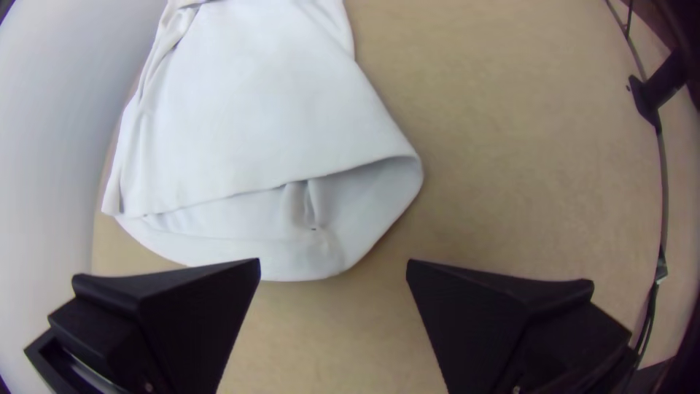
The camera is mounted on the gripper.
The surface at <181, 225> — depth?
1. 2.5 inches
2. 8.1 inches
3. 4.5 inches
2. 8.1 inches
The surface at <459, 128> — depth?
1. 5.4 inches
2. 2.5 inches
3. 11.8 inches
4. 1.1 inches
1. 5.4 inches
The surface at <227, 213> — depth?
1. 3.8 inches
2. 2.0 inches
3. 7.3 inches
3. 7.3 inches
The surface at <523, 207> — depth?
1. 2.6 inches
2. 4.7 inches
2. 4.7 inches
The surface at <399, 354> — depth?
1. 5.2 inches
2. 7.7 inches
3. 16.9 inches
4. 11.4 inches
1. 5.2 inches
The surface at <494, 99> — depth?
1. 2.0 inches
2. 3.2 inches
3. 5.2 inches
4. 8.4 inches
3. 5.2 inches
